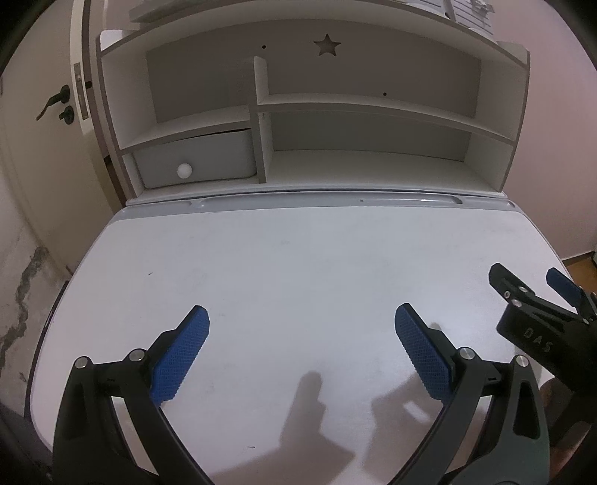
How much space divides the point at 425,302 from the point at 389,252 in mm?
68

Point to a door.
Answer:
(45,112)

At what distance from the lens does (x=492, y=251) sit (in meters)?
0.22

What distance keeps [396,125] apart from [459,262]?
331 mm

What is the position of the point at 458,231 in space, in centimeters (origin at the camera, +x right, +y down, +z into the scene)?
(21.1, -1.3, 25.0)

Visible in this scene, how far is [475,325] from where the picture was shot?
156 millimetres

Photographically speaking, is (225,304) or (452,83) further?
(452,83)

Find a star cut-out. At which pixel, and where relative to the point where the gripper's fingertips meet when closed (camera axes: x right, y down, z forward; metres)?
[327,45], offset (0.053, -0.395, 0.172)

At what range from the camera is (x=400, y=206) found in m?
0.29

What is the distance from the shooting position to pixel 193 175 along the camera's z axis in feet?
1.12

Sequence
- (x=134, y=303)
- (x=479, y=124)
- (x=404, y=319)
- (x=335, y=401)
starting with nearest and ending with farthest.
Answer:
(x=404, y=319) → (x=335, y=401) → (x=134, y=303) → (x=479, y=124)

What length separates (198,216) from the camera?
289mm

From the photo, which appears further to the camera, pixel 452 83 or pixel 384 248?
pixel 452 83

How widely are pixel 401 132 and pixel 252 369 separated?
19.41 inches

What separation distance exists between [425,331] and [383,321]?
9.9 cm

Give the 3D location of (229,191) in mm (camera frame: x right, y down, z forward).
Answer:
(-104, -76, 329)

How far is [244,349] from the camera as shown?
161 millimetres

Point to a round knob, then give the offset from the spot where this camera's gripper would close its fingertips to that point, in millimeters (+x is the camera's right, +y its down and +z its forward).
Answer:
(185,171), offset (-182, -149, 194)

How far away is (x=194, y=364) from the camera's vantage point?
0.15 metres

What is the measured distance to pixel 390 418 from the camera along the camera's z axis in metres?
0.12
